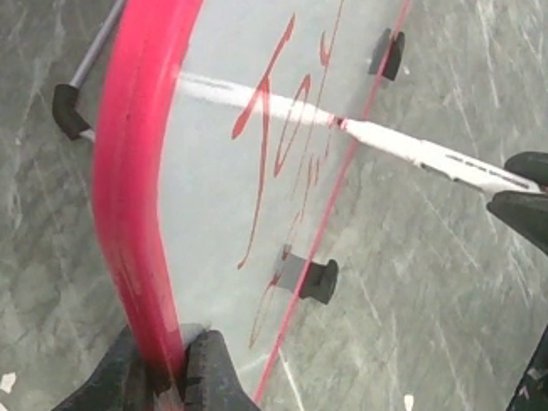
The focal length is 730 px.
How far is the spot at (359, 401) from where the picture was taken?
roughly 40.6 centimetres

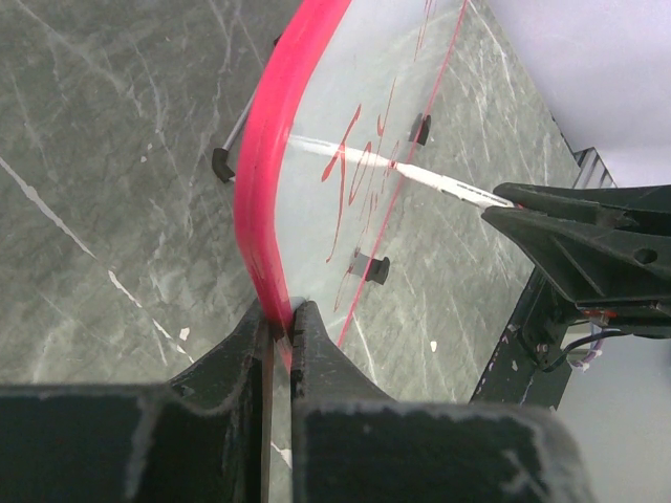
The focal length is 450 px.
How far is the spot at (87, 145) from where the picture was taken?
roughly 27.8 centimetres

